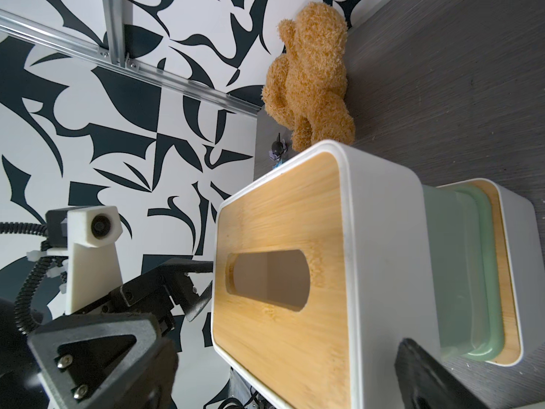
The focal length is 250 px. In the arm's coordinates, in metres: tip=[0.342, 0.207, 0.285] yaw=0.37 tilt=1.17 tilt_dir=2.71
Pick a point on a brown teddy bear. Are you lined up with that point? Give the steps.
Brown teddy bear: at (306, 80)
Spot straight below the gripper: (441, 326)
Offset right in the picture ≈ -0.216 m
Offset up in the picture ≈ 0.347 m
Picture right, in the arm's axes = (cos(yaw), sin(yaw)) = (cos(0.37), sin(0.37)) = (0.932, 0.362)
Picture up, in the arm's axes = (-sin(yaw), cos(yaw)) = (-0.362, 0.932)
Move = offset right * picture right + offset up * picture up = -0.216 * (0.932, 0.362) + 0.347 * (-0.362, 0.932) = (-0.327, 0.245) m
New position = tip + move = (0.342, 0.207) + (-0.327, 0.245) = (0.015, 0.452) m
Length of the move = sqrt((-0.327)^2 + 0.245^2) = 0.409 m
Lined up (within 0.02 m)? 0.409 >= 0.02, so no
